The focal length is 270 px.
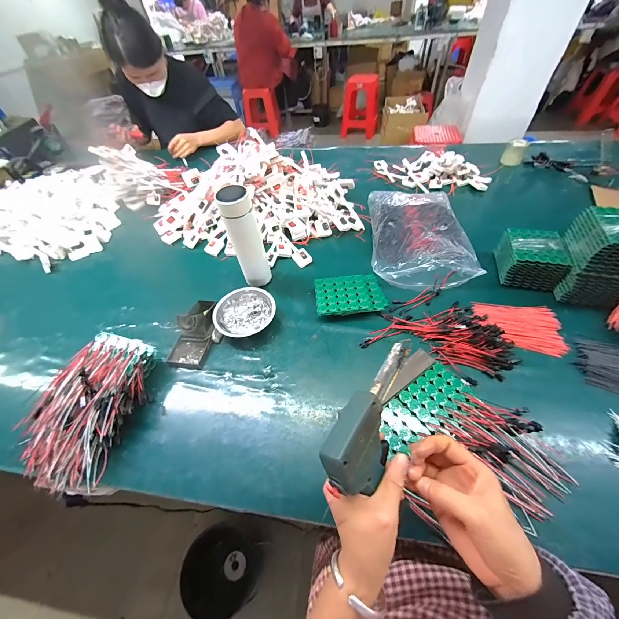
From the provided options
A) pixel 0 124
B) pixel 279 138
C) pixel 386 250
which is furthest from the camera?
pixel 279 138

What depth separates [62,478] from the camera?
41.2 cm

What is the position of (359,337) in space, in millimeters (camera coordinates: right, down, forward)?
(102, 57, 551)

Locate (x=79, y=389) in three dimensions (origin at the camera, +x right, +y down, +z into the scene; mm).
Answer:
(-371, 130, 435)

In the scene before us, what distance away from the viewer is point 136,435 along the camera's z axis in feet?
1.51

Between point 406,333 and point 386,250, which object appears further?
point 386,250

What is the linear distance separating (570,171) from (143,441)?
1407 mm

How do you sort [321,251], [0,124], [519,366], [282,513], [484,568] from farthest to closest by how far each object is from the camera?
[0,124] → [321,251] → [519,366] → [282,513] → [484,568]

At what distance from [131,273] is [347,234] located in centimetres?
61.0

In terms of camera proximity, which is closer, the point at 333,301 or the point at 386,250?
the point at 333,301

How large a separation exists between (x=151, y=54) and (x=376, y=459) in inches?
56.32

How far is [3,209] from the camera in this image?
0.83 m

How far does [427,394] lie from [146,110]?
156.5cm

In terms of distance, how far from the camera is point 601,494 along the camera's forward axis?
1.215 feet

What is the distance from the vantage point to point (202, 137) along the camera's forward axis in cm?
114.5

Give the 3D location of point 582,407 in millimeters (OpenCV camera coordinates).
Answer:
(447, 161, 442)

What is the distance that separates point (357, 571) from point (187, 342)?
1.534ft

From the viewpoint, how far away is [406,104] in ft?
7.52

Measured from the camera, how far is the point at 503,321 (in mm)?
538

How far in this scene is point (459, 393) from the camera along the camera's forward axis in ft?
1.51

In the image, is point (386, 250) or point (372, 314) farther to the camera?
point (386, 250)

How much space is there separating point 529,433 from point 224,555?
95.5 centimetres

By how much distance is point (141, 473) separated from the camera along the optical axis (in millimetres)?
424
